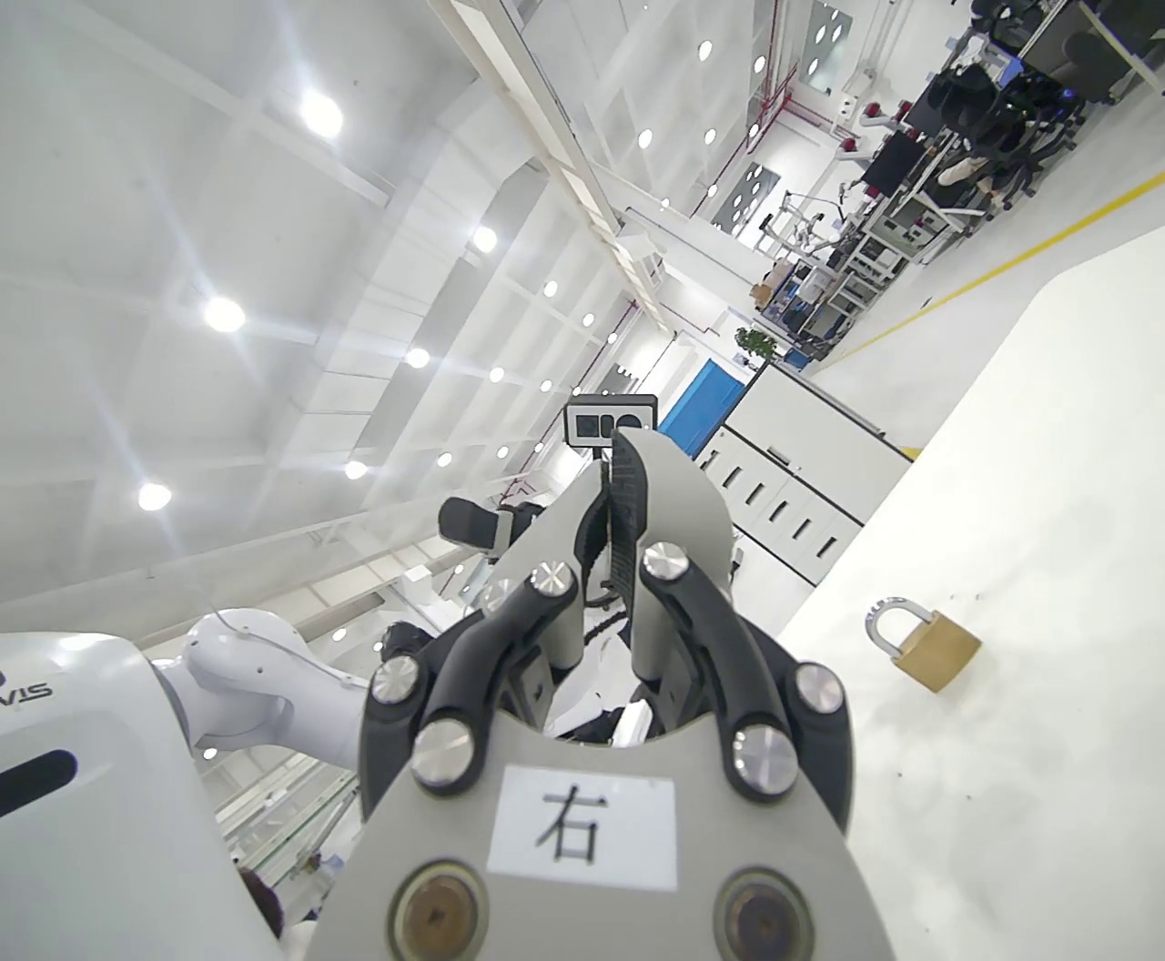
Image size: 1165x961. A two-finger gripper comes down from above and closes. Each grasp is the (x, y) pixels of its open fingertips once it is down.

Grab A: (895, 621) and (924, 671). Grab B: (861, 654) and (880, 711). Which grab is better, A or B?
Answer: A

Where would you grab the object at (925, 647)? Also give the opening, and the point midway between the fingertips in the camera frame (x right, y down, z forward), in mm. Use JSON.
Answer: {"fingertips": [[873, 678], [963, 590]], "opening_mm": 82, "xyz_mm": [207, 115, 273]}

